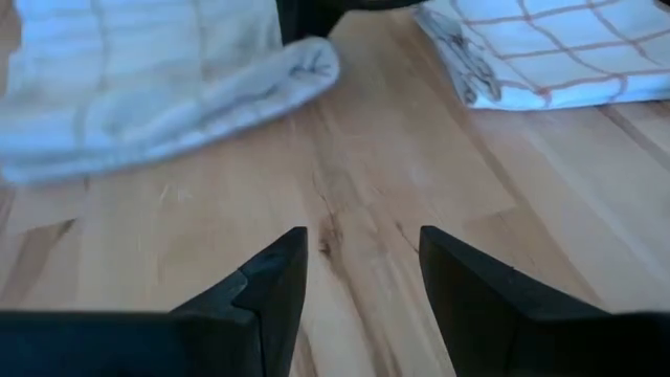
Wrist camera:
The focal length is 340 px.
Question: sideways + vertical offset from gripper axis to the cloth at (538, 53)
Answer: 173 millimeters right, then 63 millimeters up

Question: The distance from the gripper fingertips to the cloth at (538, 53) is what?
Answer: 293 millimeters

